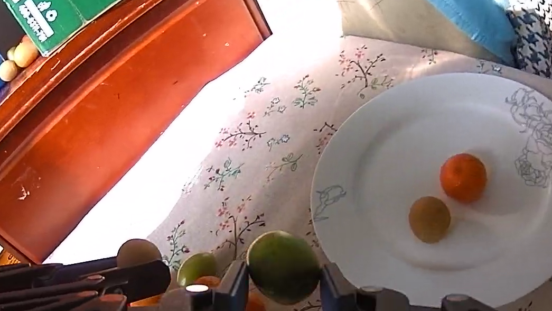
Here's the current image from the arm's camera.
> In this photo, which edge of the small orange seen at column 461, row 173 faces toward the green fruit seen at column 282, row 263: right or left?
Left
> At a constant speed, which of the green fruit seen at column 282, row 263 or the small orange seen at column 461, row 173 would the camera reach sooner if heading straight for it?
The green fruit
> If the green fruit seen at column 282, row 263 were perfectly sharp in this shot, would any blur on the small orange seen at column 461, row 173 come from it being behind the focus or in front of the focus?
Behind the focus
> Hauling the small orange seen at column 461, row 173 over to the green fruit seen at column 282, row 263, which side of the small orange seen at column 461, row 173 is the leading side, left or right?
Left
